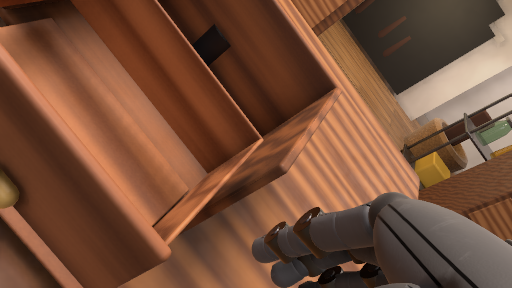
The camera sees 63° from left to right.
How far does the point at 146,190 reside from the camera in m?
0.317

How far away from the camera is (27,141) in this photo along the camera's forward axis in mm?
188

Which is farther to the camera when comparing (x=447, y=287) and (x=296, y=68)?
(x=296, y=68)

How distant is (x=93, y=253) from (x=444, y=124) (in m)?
3.810

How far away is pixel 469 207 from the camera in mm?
2399

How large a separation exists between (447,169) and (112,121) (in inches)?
130.85

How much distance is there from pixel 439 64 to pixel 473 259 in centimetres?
407.3

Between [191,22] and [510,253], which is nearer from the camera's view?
[510,253]

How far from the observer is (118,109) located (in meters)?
0.336

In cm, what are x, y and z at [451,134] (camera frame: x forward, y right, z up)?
(345.5, 160.1, 7.8)

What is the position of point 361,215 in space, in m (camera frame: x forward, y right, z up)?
(0.124, 0.031, -0.021)

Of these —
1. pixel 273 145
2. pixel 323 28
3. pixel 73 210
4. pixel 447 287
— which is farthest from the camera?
pixel 323 28

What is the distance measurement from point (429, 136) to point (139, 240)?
133.27 inches

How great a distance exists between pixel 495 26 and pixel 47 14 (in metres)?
3.951

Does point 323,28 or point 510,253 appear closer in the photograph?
point 510,253

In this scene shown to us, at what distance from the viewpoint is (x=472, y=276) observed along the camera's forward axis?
7.3cm

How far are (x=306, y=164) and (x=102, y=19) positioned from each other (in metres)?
0.314

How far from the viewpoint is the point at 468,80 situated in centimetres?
378.7

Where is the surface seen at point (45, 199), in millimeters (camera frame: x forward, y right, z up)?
(200, -100, -26)

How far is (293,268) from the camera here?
17.7cm

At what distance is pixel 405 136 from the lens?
3.706 m

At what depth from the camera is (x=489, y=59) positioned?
11.997 ft

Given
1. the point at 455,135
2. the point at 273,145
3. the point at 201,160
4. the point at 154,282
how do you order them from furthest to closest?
the point at 455,135 > the point at 273,145 > the point at 201,160 > the point at 154,282
